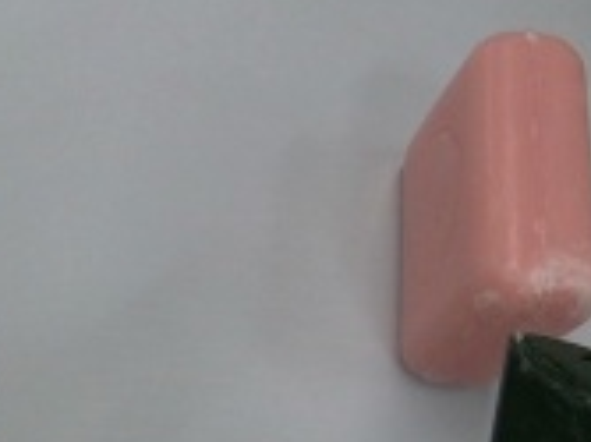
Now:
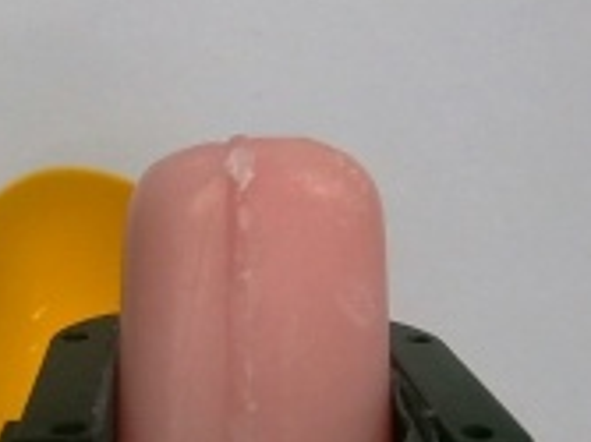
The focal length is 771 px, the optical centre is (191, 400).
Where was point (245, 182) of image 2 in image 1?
moved
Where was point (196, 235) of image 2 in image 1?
moved
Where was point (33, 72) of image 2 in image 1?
out of view
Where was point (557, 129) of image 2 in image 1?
out of view
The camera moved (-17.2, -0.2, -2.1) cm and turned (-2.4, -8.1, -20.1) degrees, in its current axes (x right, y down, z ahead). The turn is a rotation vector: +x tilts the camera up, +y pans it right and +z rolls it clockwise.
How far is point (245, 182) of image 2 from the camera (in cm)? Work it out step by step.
Same point in image 1: it moved, so can't triangulate
Depth by eye ~ 7.7 cm
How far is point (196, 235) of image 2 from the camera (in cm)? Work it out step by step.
Same point in image 1: it moved, so can't triangulate
Depth by eye ~ 7.7 cm
